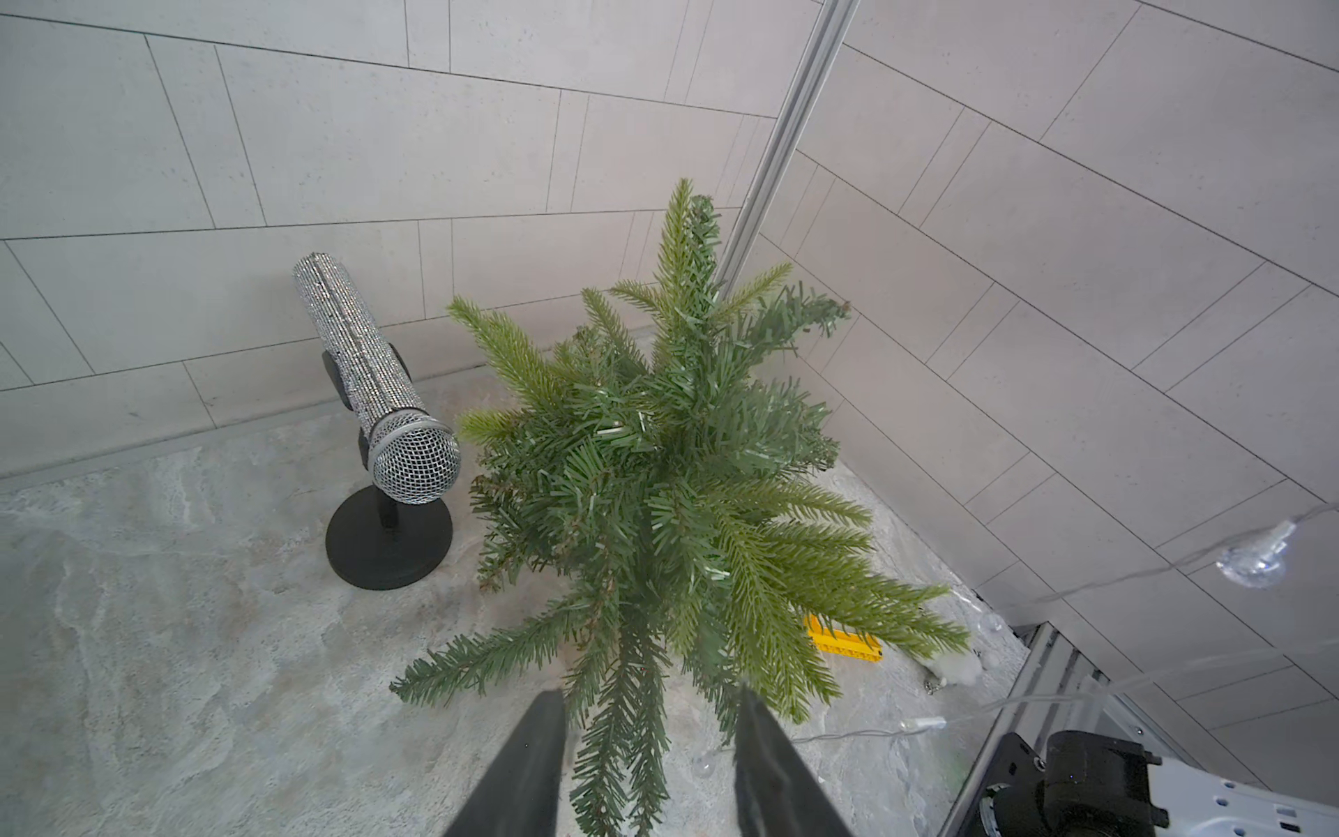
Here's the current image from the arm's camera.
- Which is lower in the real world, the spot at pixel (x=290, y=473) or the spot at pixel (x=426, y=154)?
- The spot at pixel (x=290, y=473).
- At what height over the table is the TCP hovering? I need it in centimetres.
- 37.0 centimeters.
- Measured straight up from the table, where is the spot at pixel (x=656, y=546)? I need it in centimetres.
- 26.4 centimeters.
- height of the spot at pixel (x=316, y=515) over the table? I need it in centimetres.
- 0.0 centimeters.
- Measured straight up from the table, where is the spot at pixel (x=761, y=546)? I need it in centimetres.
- 27.6 centimeters.
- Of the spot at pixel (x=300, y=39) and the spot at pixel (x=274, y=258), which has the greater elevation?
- The spot at pixel (x=300, y=39).
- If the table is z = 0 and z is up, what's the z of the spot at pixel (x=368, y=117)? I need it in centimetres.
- 27.7 centimeters.
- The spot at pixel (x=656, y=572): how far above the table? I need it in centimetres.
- 25.1 centimeters.
